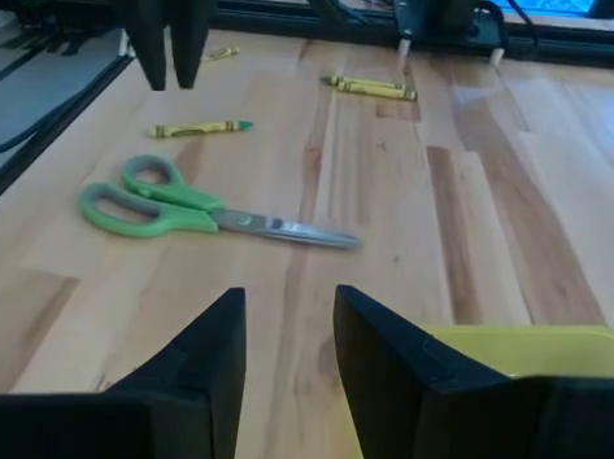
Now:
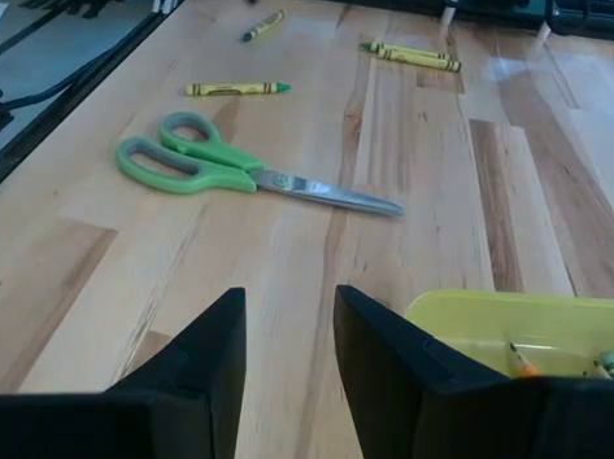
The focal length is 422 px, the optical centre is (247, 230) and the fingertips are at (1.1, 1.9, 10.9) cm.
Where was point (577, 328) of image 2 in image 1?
[534, 355]
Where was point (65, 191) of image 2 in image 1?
[27, 241]
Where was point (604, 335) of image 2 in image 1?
[560, 360]
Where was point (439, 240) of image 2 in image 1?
[398, 271]
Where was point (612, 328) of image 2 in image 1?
[566, 354]
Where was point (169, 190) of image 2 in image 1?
[131, 235]
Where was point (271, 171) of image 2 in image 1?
[232, 211]
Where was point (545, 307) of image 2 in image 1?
[503, 336]
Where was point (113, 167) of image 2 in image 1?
[76, 214]
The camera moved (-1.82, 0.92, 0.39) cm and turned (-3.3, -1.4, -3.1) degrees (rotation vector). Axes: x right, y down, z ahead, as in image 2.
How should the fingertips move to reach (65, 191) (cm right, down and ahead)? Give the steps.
Match in image 1: (27, 241)
Lens distortion: small
Corrected for the turn = (27, 241) rotated by (3.3, 1.4, 3.1) degrees = (40, 205)
Shift in x = 40 - 65 = -25 px
Pixels from centre = 40 - 247 = -207 px
Depth = (focal length * move right - pixels from centre * move ahead) / shift = (422 * (-1.82) - (-207) * 0.39) / (-25) = (-768.04 - (-80.73)) / (-25) = -687.31 / (-25) = 27.5 cm
Right of the camera ~ -12.0 cm
Down from the camera ~ -2.6 cm
From the fingertips = (right, down, depth) - fingertips = (-12.0, -2.6, 27.5) - (1.1, 1.9, 10.9) = (-13.1, -4.5, 16.6) cm
Between the fingers? no
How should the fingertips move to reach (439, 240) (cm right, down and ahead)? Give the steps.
Match in image 1: (398, 271)
Lens distortion: small
Corrected for the turn = (398, 271) rotated by (3.3, 1.4, 3.1) degrees = (407, 255)
Shift in x = 407 - 439 = -32 px
Pixels from centre = 407 - 247 = 160 px
Depth = (focal length * move right - pixels from centre * move ahead) / shift = (422 * (-1.82) - 160 * 0.39) / (-32) = (-768.04 - 62.4) / (-32) = -830.44 / (-32) = 26.0 cm
Right of the camera = (x - centre x) * depth / focal length = (439 - 247) * 26.0 / 422 = 11.8 cm
Down from the camera = (y - centre y) * depth / focal length = (240 - 230) * 26.0 / 422 = 0.6 cm
From the fingertips = (right, down, depth) - fingertips = (11.8, 0.6, 26.0) - (1.1, 1.9, 10.9) = (10.7, -1.3, 15.1) cm
Between the fingers? no
